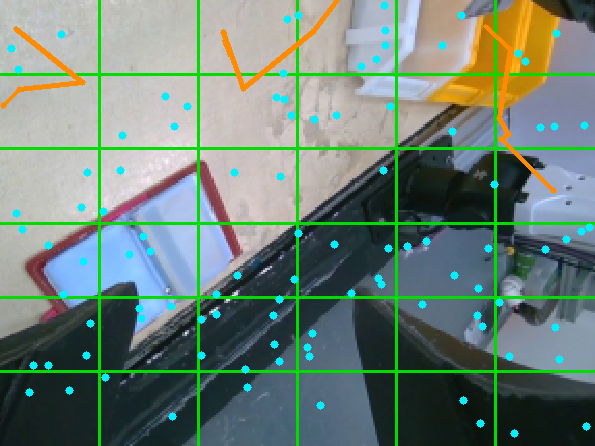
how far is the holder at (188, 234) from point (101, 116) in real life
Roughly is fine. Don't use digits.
One hundred sixteen millimetres

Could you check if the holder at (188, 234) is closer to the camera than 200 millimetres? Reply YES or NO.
NO

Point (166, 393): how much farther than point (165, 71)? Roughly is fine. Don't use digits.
Seventy millimetres

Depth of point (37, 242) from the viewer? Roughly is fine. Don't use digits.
Two hundred sixty-five millimetres

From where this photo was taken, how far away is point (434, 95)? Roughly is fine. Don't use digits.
Four hundred ninety-eight millimetres

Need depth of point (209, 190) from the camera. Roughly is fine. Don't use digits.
Three hundred forty-nine millimetres

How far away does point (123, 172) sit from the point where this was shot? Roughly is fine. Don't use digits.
Two hundred ninety-five millimetres

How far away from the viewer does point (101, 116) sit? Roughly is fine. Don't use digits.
Two hundred seventy-five millimetres

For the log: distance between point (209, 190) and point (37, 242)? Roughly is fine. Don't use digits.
One hundred forty-one millimetres

